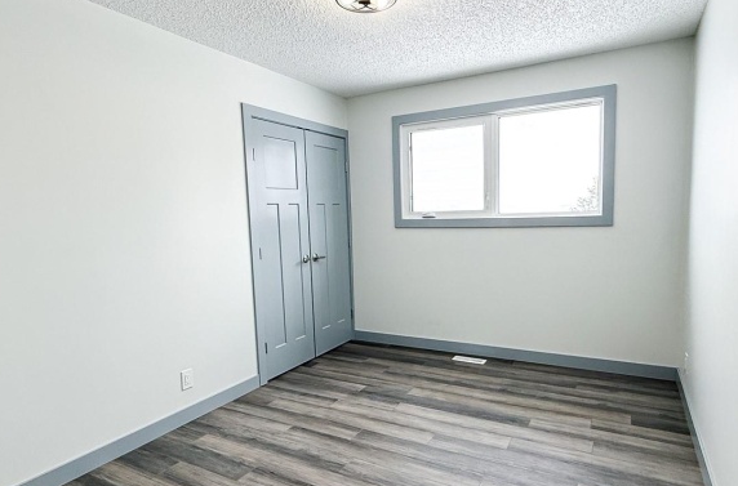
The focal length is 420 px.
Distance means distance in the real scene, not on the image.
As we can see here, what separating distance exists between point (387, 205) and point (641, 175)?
2187 mm

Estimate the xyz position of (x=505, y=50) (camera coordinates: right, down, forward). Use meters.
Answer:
(1.01, -1.40, 3.11)

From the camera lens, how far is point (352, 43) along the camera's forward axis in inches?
117

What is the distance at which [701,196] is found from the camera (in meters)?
2.35

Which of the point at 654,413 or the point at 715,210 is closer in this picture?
the point at 715,210

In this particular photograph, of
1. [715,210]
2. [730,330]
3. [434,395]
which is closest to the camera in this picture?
[730,330]

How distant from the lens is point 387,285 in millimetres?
4304

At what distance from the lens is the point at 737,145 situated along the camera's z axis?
5.23ft

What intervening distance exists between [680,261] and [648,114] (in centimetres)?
110

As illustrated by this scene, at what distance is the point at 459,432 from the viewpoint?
8.18 feet

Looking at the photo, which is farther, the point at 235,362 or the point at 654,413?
the point at 235,362

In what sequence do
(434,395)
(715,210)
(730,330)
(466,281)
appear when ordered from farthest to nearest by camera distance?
(466,281), (434,395), (715,210), (730,330)

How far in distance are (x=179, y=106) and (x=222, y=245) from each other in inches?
37.8

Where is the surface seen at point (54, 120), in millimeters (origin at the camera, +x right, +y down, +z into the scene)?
(-1568, -609, 2269)

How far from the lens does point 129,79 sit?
2595 mm

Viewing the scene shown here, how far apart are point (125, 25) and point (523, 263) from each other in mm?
3223

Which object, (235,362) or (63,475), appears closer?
(63,475)

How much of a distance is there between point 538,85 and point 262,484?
340 centimetres

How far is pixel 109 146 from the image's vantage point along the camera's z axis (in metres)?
2.48

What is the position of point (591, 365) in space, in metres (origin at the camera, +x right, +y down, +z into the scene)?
(1.82, 1.00, 3.29)

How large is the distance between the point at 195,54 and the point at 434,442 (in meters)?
2.92

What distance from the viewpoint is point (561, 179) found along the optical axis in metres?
3.44

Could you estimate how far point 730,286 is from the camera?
160 centimetres
